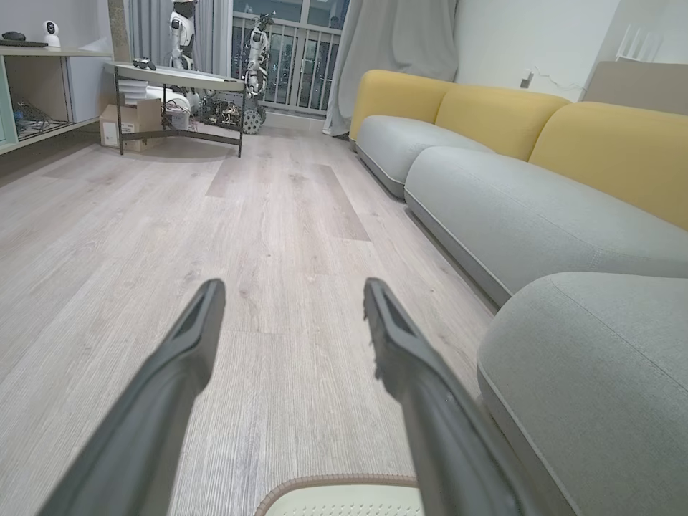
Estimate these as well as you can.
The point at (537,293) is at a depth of 2.1 ft.
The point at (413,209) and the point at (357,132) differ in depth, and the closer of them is the point at (413,209).
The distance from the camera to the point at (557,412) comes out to 1.8 ft.
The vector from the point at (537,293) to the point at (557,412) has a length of 0.6 ft.
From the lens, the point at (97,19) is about 6.9 ft away.
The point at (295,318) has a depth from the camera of 3.0 ft.
